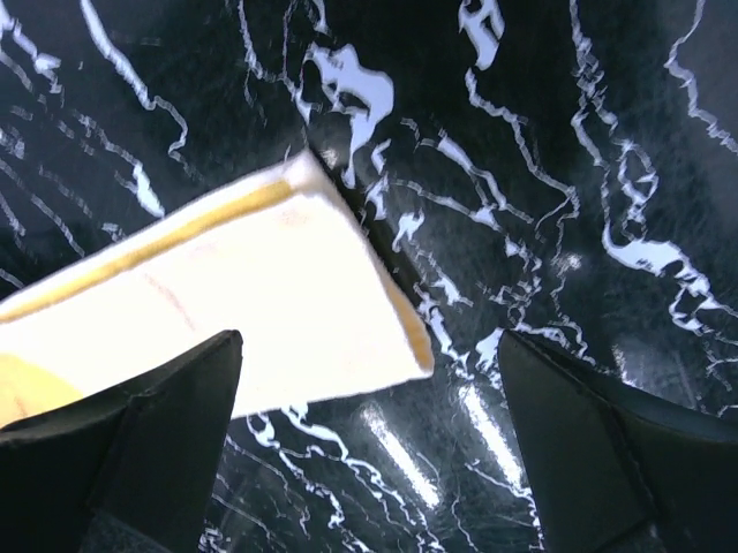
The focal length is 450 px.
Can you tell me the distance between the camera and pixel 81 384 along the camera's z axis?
13.04 inches

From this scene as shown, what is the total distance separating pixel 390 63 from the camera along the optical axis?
0.174 m

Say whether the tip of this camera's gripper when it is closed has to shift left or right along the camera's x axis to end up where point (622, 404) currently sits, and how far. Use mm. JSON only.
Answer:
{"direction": "right", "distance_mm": 49}

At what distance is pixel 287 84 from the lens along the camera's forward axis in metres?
0.187

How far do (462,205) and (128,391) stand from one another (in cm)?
14.9

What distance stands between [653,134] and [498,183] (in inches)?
2.29

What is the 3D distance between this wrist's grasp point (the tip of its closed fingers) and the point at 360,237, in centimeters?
6.4

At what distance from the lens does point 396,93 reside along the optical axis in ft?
0.587

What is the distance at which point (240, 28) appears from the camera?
0.586ft

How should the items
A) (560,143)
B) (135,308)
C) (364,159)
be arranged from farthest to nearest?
(135,308), (364,159), (560,143)

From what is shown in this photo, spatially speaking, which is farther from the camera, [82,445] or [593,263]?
[593,263]

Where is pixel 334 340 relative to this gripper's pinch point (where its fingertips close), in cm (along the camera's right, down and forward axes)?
(-1.8, 1.2, 8.8)

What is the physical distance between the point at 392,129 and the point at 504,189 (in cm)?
5.3

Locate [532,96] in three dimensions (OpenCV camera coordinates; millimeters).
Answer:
(60, -70, 169)

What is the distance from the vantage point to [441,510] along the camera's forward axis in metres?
0.323

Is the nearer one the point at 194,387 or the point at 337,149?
the point at 194,387

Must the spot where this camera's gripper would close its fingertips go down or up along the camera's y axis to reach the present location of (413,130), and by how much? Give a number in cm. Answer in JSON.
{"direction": "up", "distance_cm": 8.1}

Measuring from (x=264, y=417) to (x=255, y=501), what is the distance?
0.113 metres

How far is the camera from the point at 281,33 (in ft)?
0.579

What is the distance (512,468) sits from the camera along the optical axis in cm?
28.2

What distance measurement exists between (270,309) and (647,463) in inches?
7.94

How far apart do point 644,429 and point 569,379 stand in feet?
0.090

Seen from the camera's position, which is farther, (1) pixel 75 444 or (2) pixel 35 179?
(2) pixel 35 179

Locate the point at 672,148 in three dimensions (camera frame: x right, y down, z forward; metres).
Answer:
(0.112, -0.050, 0.167)

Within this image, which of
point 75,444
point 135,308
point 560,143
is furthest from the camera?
point 135,308

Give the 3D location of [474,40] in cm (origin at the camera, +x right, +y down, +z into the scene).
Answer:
(3.7, -8.8, 16.3)

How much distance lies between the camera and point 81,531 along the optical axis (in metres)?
0.069
